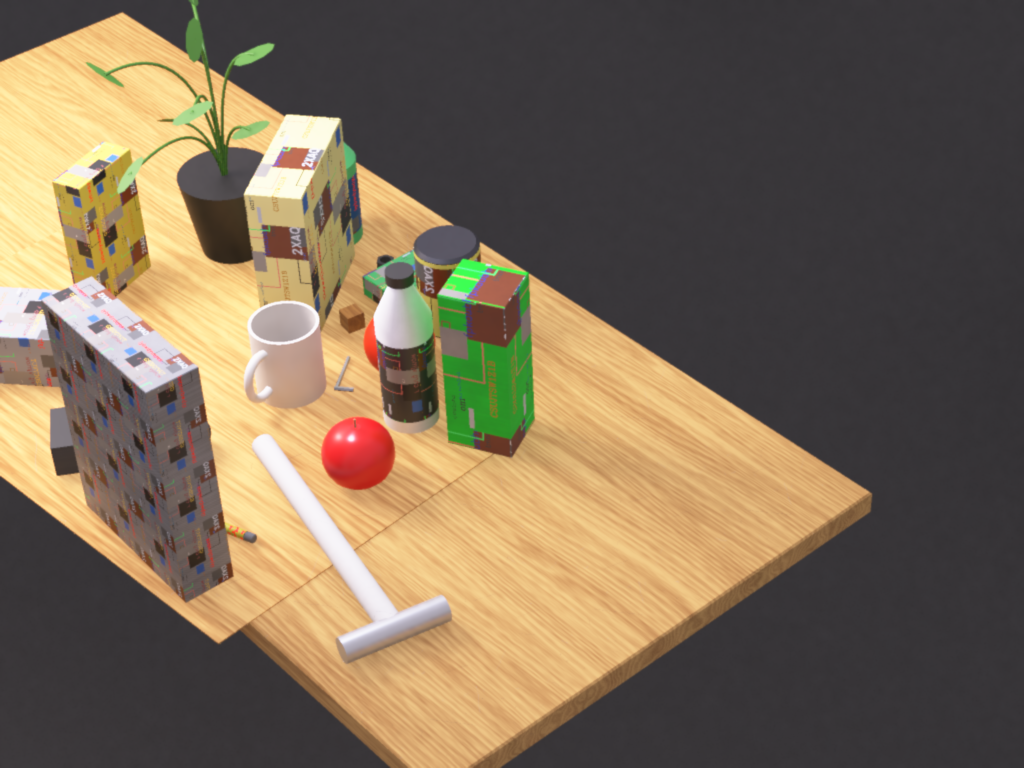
(1) Give me the range from the camera to the spot at pixel 23,483. [centimetres]
Solution: 218 cm.
(2) Give me the range from the camera to the mug at pixel 285,356. [centimetres]
Solution: 221 cm.
(3) Give me the range from the camera to the block at pixel 352,318. [centimetres]
Solution: 235 cm.
(4) Give me the range from the camera to the box at pixel 487,357. [centimetres]
Solution: 210 cm.
(5) Give me the range from the camera to the spot at pixel 398,403. [centimetres]
Solution: 219 cm.
(6) Give me the range from the camera to the spot at pixel 460,415. [centimetres]
Solution: 217 cm.
